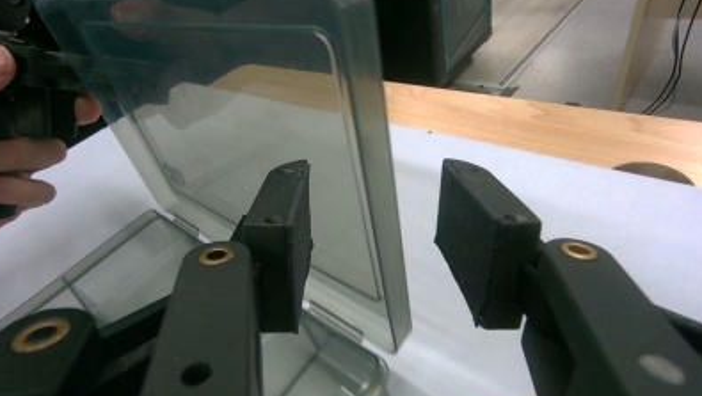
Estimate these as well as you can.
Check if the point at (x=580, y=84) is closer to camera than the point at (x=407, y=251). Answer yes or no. No.
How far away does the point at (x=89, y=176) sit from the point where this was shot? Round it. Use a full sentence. The estimated depth of the point at (x=89, y=176) from the camera is 40cm.
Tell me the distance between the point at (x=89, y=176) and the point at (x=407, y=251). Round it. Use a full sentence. A straight line from the point at (x=89, y=176) to the point at (x=407, y=251) would be 36cm long.
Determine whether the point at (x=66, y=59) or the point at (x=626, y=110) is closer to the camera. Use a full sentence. When the point at (x=66, y=59) and the point at (x=626, y=110) are compared by distance to the camera, the closer is the point at (x=66, y=59).
